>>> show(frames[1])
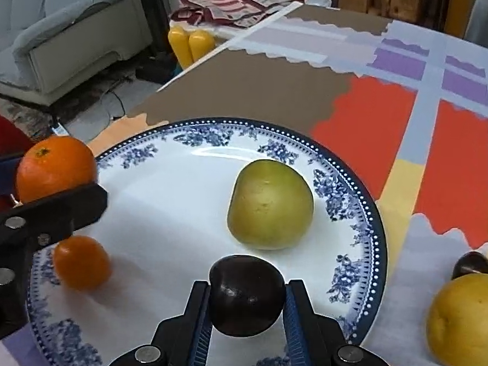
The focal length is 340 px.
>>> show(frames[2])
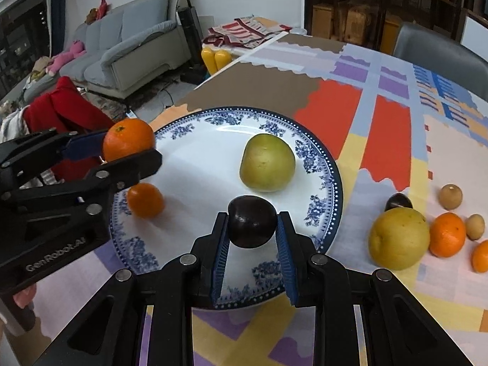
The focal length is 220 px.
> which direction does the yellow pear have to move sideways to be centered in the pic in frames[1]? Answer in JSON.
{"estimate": "left"}
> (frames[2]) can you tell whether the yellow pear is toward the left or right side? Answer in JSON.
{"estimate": "right"}
